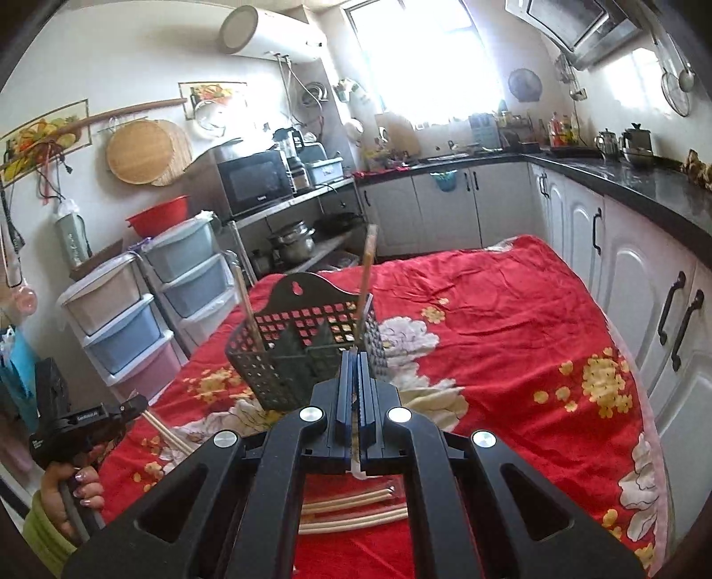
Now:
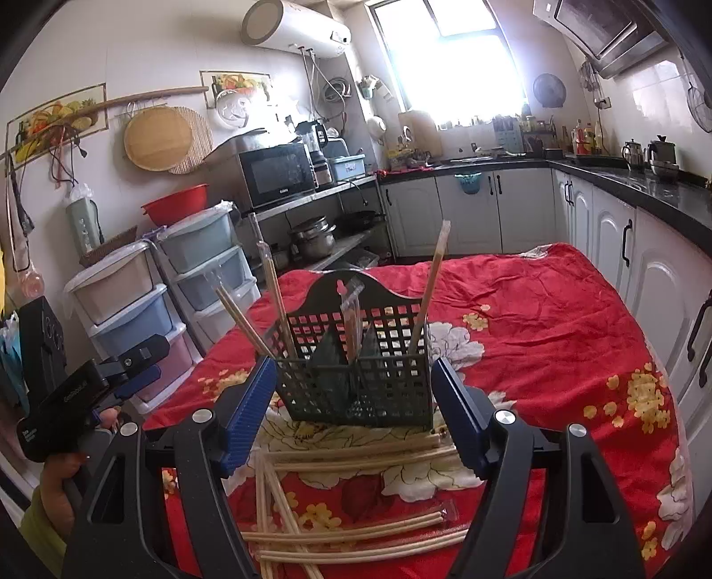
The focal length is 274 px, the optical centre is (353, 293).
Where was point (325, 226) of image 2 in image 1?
[304, 230]
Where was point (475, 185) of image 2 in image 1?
[451, 182]
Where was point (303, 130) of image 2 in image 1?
[279, 137]
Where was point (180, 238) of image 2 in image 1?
[164, 249]
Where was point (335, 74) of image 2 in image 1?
[311, 78]
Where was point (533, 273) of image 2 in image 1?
[495, 265]
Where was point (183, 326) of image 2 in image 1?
[170, 333]
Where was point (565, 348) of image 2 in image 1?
[519, 336]
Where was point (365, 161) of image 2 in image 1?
[343, 164]
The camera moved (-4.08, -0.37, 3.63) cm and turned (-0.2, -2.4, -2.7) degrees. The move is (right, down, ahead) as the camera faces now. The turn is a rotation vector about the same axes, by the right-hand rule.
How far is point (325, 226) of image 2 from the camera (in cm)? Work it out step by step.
Match in image 1: (304, 230)
Lens distortion: small
Without the rotation = (304, 230) rotated by (0.2, 2.4, 2.7) degrees = (319, 227)
Disparity in x = 319 - 325 = -6 px, too small to triangulate
Depth by eye ≈ 141.7 cm
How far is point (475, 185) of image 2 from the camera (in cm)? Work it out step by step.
Match in image 1: (451, 182)
Lens distortion: too large to triangulate
Depth by eye ≈ 151.9 cm
